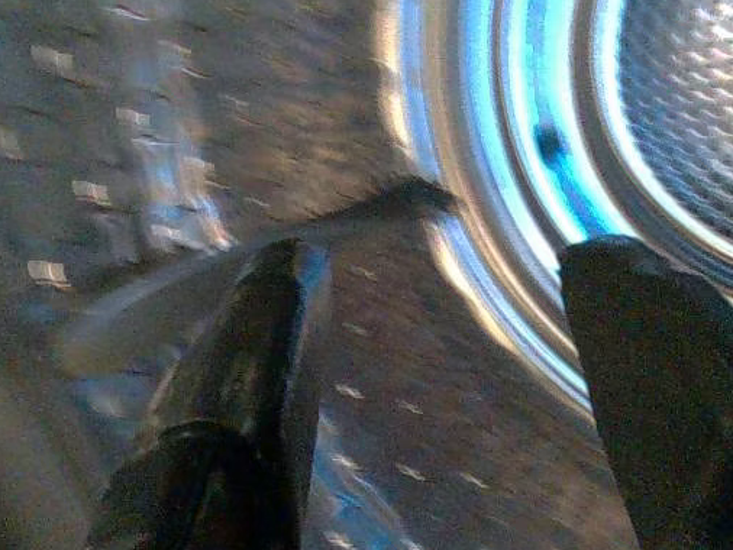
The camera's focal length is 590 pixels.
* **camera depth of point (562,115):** 45.0 centimeters
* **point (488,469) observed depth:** 36.5 centimeters
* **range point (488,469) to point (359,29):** 30.7 centimeters
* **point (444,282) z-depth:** 42.5 centimeters
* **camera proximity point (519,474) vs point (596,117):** point (519,474)
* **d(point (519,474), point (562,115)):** 26.7 centimeters
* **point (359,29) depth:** 41.1 centimeters
